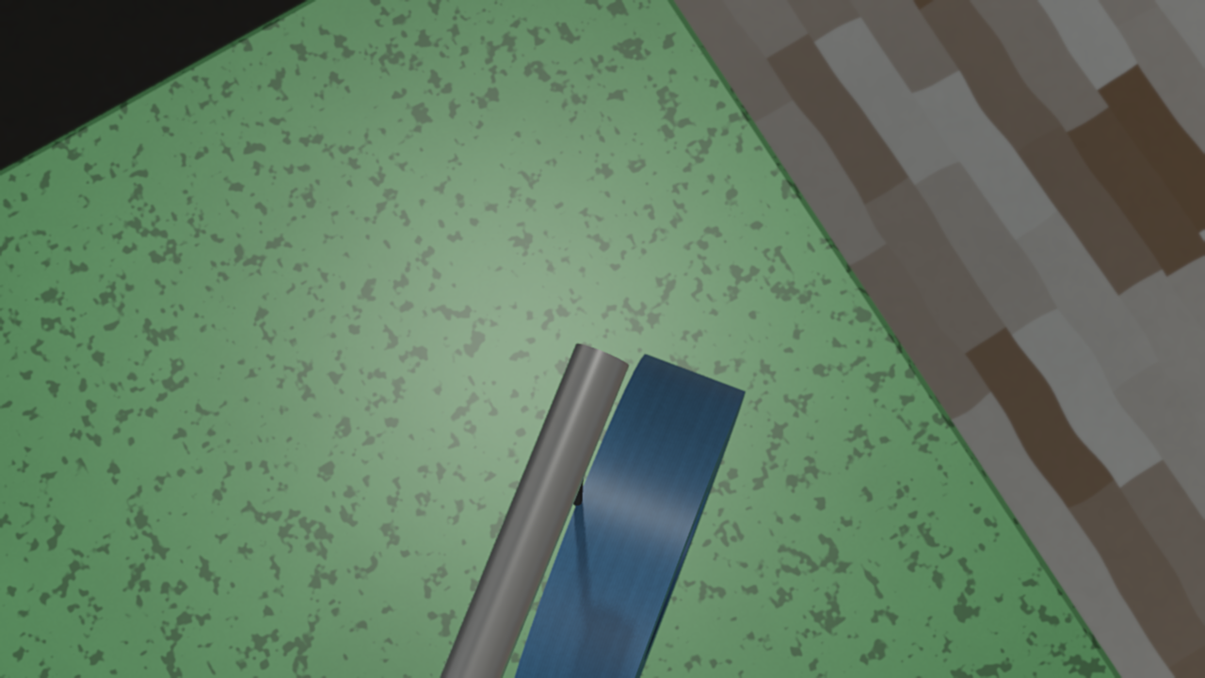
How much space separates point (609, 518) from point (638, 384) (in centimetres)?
2.7

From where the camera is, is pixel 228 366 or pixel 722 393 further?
pixel 228 366

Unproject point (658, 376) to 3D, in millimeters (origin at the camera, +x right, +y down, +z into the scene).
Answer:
(10, 6, 430)

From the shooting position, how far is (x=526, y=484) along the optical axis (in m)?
0.341

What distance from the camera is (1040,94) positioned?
133.1 centimetres

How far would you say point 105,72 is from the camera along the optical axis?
92.4 centimetres

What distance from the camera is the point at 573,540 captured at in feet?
1.343

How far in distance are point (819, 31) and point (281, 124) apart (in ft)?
2.408

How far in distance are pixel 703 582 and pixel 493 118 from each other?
13.2 centimetres

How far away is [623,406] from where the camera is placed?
1.379 ft

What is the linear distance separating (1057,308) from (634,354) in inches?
28.07

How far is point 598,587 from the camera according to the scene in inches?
16.10

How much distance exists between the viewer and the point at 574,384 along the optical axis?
0.342m

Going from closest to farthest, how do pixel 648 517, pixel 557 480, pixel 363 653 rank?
pixel 557 480 < pixel 648 517 < pixel 363 653

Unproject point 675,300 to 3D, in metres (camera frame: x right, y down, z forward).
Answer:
(0.018, -0.010, 0.630)

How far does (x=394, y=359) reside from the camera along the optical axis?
0.625m

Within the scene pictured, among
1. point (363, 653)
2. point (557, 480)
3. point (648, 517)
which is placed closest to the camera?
point (557, 480)

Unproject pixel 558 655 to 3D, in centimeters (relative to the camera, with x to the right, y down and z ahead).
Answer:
(-0.7, 5.3, 41.3)

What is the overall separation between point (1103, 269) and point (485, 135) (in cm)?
72.8

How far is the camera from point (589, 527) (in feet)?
1.344

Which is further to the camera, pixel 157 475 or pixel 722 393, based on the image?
pixel 157 475

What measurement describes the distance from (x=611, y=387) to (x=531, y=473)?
16mm
